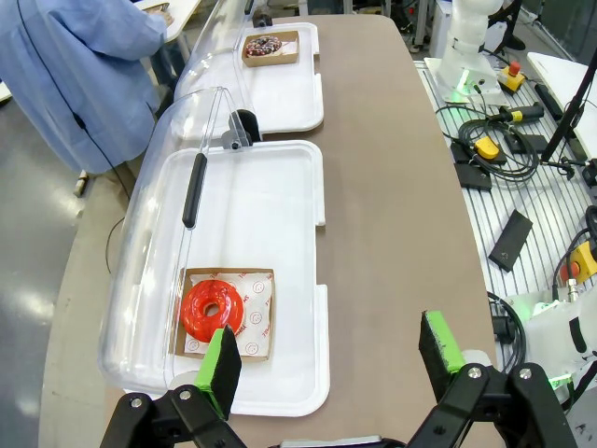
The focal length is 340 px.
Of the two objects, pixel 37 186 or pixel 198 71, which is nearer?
pixel 198 71

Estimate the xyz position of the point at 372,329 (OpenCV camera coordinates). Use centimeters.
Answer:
(10.5, 14.2, 45.4)

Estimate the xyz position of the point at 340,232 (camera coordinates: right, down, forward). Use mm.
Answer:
(68, 6, 535)

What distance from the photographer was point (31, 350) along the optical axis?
1.285 metres

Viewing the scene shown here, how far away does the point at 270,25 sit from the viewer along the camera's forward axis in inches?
33.06

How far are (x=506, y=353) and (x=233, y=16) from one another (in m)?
0.832

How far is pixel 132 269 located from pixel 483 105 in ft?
3.213

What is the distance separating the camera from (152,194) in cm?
37.7

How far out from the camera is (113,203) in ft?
5.559

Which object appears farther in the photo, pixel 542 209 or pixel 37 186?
pixel 37 186

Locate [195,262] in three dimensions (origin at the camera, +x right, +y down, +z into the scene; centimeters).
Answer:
(-16.3, 5.4, 52.1)

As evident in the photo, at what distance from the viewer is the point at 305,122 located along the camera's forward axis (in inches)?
25.16

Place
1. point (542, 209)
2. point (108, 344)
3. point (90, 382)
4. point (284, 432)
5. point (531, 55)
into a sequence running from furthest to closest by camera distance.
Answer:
1. point (90, 382)
2. point (531, 55)
3. point (542, 209)
4. point (284, 432)
5. point (108, 344)

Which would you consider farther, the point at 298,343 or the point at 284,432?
the point at 298,343

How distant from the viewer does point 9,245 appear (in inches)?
63.64

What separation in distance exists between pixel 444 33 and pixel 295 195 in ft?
6.646

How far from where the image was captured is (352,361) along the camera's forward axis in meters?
0.435

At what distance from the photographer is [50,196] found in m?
1.767

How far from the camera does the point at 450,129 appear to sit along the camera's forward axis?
82.4 centimetres

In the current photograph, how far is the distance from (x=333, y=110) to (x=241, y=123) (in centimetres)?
21.7

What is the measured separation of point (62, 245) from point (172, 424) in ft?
6.404

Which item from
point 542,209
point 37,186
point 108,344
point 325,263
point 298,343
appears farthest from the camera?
point 37,186

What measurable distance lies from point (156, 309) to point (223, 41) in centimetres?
46.2
